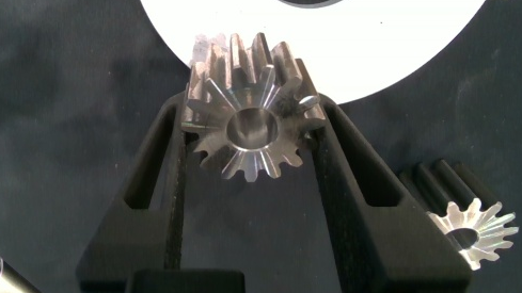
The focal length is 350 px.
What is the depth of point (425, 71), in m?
0.148
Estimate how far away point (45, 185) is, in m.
0.191
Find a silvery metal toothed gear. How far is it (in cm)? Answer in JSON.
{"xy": [253, 111], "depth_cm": 10.2}
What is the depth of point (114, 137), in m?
0.174
